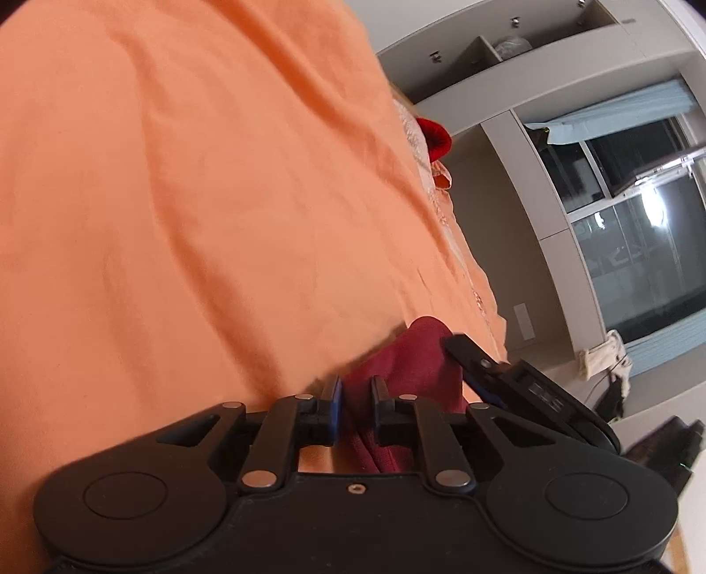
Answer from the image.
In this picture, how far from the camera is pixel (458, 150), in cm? Approximately 187.7 cm.
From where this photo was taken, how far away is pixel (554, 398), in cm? Estimated at 17.0 cm.
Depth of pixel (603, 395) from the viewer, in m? It's 1.470 m away.
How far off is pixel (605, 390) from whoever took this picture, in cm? Estimated at 146.2 cm.
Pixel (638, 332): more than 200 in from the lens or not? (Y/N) N
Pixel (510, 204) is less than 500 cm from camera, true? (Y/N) Y
